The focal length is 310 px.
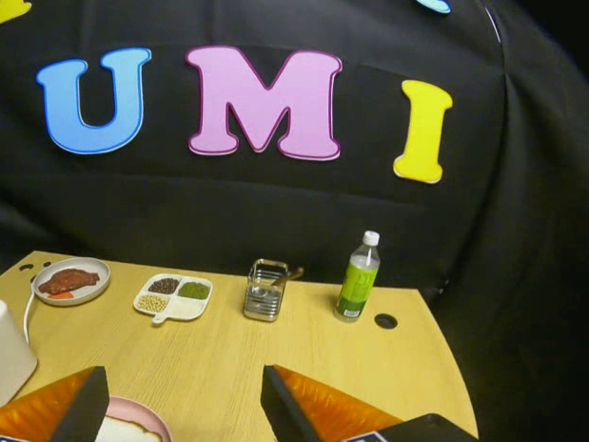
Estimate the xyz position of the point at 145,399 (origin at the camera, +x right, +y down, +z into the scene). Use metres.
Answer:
(-0.202, 0.307, 0.353)

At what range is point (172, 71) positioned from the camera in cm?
60.2

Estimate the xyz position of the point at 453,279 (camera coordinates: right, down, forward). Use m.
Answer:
(0.538, 0.189, 0.913)

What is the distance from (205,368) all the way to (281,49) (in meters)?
0.752

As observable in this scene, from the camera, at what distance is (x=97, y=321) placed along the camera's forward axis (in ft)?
1.647

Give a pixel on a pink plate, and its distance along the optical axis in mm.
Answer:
[154,424], 296 mm

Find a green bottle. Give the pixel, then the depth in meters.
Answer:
(358, 276), 0.594 meters

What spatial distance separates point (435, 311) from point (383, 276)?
321mm

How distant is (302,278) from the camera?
83.7 centimetres

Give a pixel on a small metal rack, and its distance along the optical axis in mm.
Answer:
(266, 290), 592 mm

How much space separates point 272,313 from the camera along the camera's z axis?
0.594 metres

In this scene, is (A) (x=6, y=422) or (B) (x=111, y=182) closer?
(A) (x=6, y=422)

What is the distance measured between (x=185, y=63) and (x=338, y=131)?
1.265 feet

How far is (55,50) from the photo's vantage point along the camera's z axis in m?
0.523

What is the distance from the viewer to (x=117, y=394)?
346 mm

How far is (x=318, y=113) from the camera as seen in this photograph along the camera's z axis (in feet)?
2.209

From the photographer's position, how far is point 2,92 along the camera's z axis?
0.531 metres

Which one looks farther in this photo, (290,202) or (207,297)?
(290,202)

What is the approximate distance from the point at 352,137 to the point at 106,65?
61.5 centimetres

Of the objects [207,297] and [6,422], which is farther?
[207,297]
